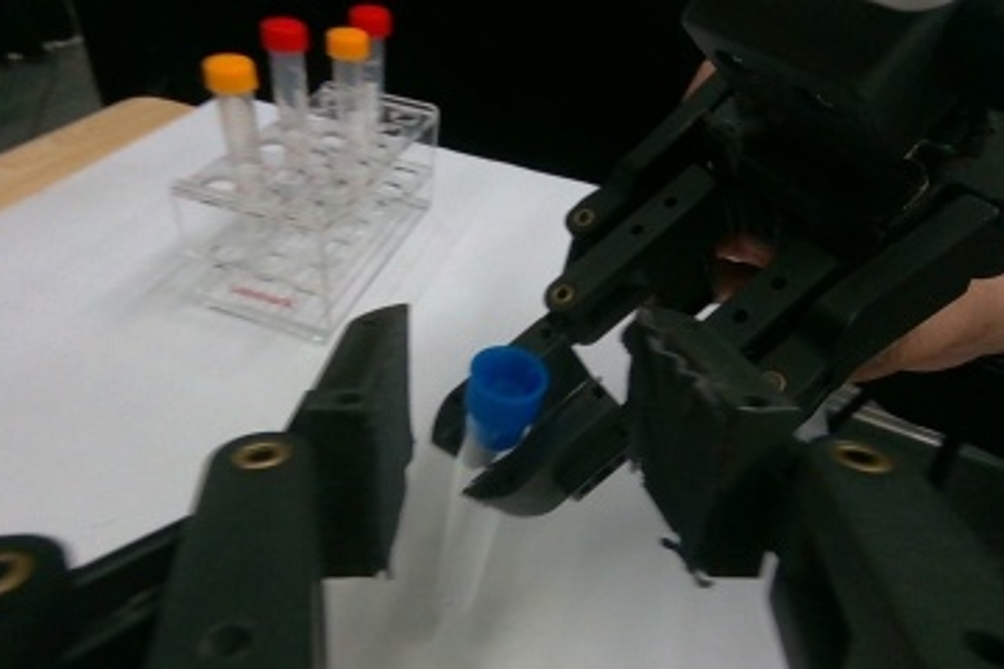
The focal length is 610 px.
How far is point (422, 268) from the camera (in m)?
0.378
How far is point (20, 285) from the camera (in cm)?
32.9
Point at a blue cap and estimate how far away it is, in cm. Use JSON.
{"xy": [508, 372], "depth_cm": 13.1}
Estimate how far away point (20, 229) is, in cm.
36.6
